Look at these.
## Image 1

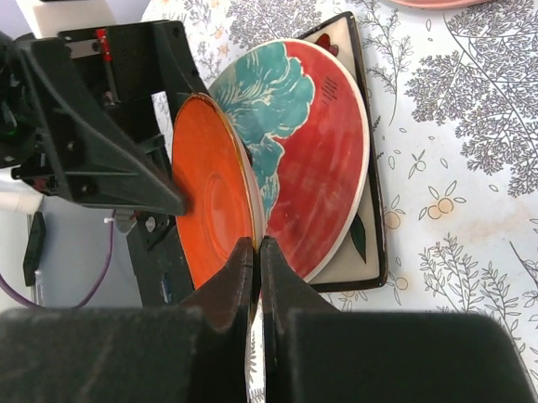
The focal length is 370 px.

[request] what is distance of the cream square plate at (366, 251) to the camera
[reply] Looks like 248 millimeters.
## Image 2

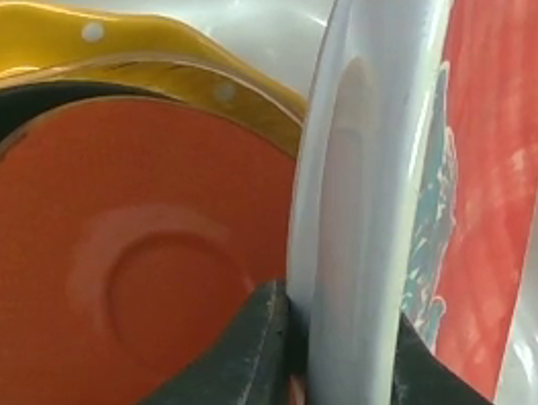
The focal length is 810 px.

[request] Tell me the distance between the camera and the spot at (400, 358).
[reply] 103 millimeters from the camera.
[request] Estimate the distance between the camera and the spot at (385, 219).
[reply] About 101 millimeters.
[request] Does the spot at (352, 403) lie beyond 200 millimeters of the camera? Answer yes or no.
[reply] No.
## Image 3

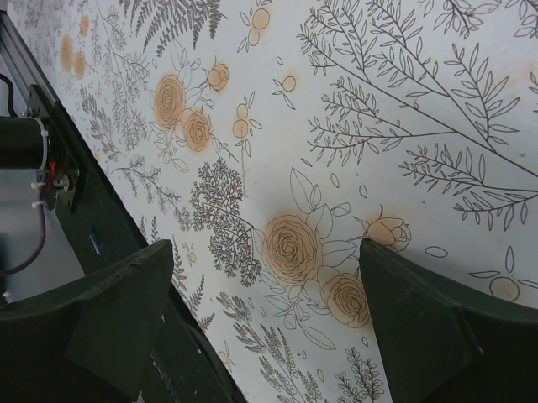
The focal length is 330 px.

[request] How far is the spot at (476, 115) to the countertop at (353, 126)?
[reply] Roughly 49 millimeters in a straight line.
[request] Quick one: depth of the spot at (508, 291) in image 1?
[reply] It's about 204 millimeters away.
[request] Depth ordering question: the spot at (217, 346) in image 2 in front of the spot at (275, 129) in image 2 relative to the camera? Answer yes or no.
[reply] Yes.
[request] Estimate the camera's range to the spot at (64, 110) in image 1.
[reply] The spot at (64, 110) in image 1 sits about 207 millimeters away.
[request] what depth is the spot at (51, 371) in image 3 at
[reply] Around 67 millimeters.
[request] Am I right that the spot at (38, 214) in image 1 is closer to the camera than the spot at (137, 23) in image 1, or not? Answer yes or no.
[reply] No.
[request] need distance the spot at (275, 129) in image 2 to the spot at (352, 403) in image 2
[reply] Around 151 millimeters.
